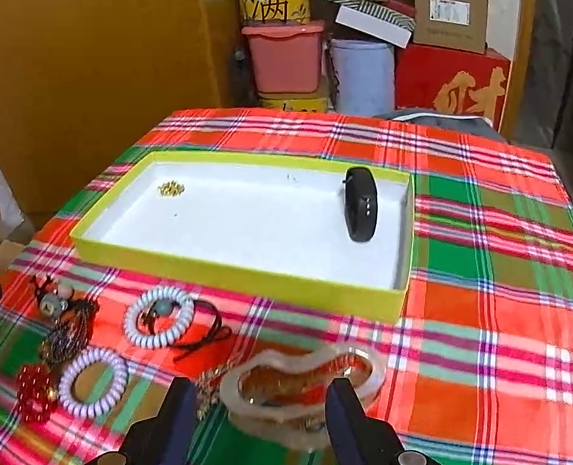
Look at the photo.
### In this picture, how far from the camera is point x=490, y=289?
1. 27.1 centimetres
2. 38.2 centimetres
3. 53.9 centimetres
1.

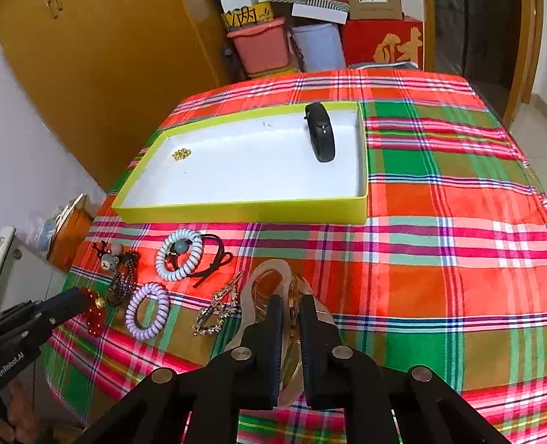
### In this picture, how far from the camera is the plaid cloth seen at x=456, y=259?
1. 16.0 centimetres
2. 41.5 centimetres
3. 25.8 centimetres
1.

